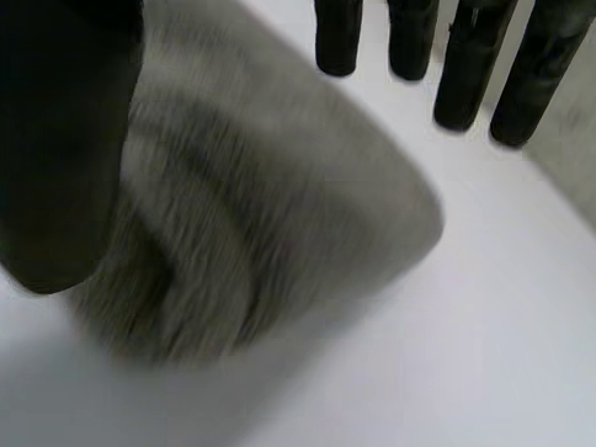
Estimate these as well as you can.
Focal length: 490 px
Which is further off, pixel x=281, y=442 or pixel x=573, y=326? Return JSON. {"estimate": "pixel x=573, y=326"}
Which is the far one, pixel x=581, y=68 or pixel x=346, y=431? Return JSON. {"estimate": "pixel x=581, y=68"}
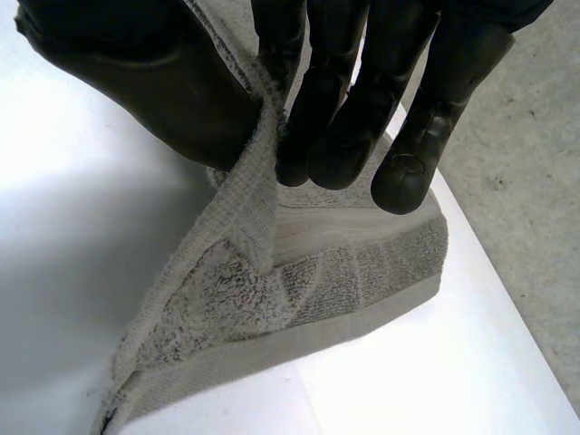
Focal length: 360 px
Which is further off, pixel x=513, y=119 or pixel x=414, y=405? Return JSON. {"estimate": "pixel x=513, y=119"}
Which is the far one, pixel x=24, y=160 or pixel x=565, y=106? Return JSON. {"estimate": "pixel x=565, y=106"}
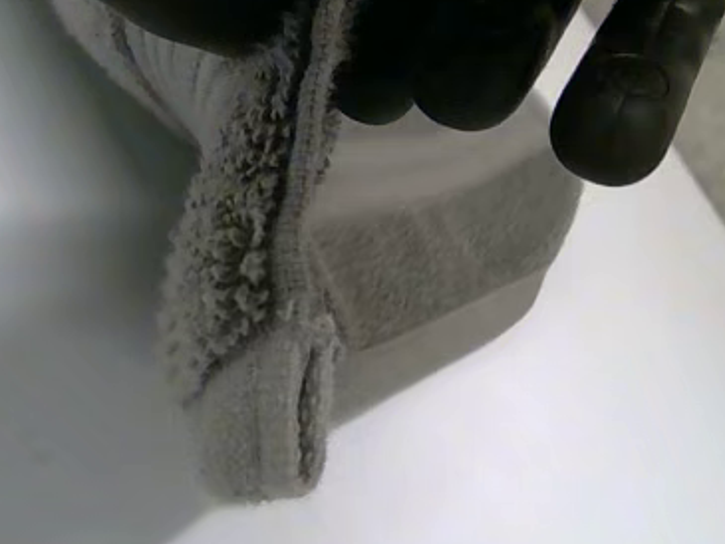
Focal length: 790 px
Which is further off, pixel x=624, y=199 or pixel x=571, y=348? Return JSON. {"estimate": "pixel x=624, y=199"}
Which is the far one, pixel x=114, y=92 or pixel x=706, y=471? Return JSON. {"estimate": "pixel x=706, y=471"}
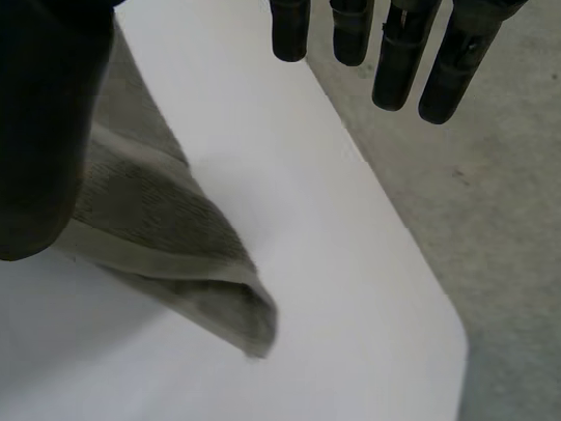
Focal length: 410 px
Which is further off, pixel x=414, y=341 or pixel x=205, y=233? Return JSON. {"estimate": "pixel x=414, y=341"}
Which is the far one, pixel x=223, y=300 or pixel x=89, y=343? Return JSON. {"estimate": "pixel x=223, y=300"}
